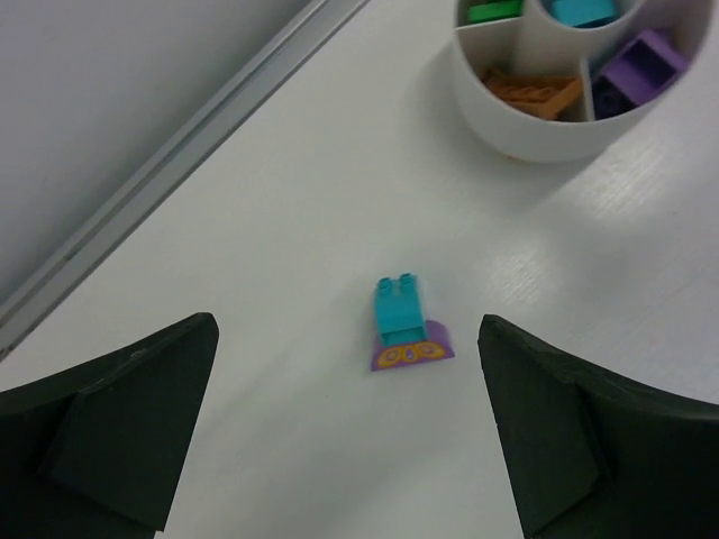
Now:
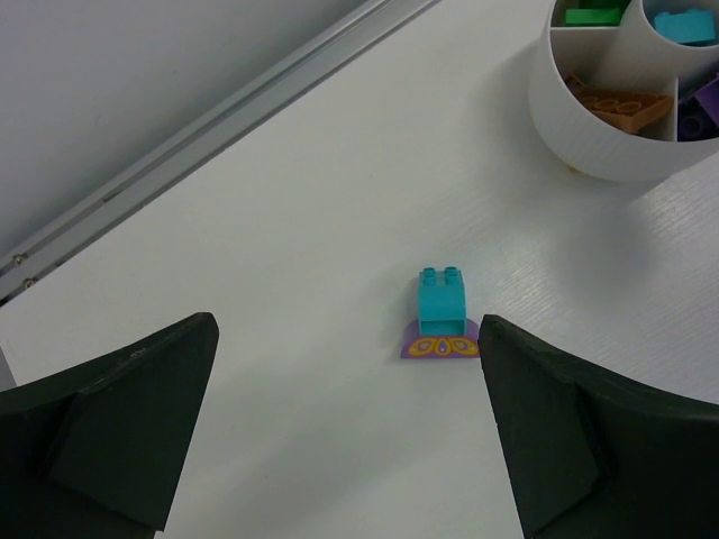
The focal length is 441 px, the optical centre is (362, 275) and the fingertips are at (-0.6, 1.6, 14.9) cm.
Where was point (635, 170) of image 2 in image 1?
[565, 151]
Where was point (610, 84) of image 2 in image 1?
[527, 72]
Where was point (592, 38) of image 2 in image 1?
[499, 31]
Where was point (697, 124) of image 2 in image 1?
[611, 99]
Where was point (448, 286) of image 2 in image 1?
[404, 295]
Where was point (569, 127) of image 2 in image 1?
[494, 120]
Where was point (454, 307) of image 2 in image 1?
[411, 315]
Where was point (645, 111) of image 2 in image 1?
[558, 96]
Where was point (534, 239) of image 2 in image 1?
[485, 232]
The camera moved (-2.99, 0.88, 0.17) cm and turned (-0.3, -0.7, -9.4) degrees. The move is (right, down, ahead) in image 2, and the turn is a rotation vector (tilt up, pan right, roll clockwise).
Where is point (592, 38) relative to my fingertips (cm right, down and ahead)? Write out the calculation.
Match in image 1: (499, 31)
Lens distortion: small
Without the rotation = (499, 31) rotated by (0.3, 0.7, 9.4) degrees = (544, 53)
Shift in x = 544 - 592 = -48 px
Pixels from centre = 544 - 362 = 182 px
Depth = (focal length × move right - pixels from centre × move ahead) / shift = (441 × (-2.99) - 182 × 0.17) / (-48) = (-1318.59 - 30.94) / (-48) = -1349.53 / (-48) = 28.1 cm
Right of the camera ≈ 14.9 cm
Down from the camera ≈ -15.3 cm
From the fingertips = (right, down, depth) - fingertips = (14.9, -15.3, 28.1) - (-0.6, 1.6, 14.9) = (15.5, -16.9, 13.2) cm
Would closing now pinch that exact spot? no
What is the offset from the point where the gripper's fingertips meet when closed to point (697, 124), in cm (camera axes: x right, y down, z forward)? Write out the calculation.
Match in image 1: (611, 99)
Lens distortion: small
Without the rotation = (611, 99) rotated by (0.3, 0.7, 9.4) degrees = (645, 139)
Shift in x = 645 - 697 = -52 px
Pixels from centre = 645 - 362 = 283 px
Depth = (focal length × move right - pixels from centre × move ahead) / shift = (441 × (-2.99) - 283 × 0.17) / (-52) = (-1318.59 - 48.11) / (-52) = -1366.7 / (-52) = 26.3 cm
Right of the camera ≈ 20.3 cm
Down from the camera ≈ -9.2 cm
From the fingertips = (right, down, depth) - fingertips = (20.3, -9.2, 26.3) - (-0.6, 1.6, 14.9) = (20.9, -10.8, 11.4) cm
Would closing now pinch that exact spot? no
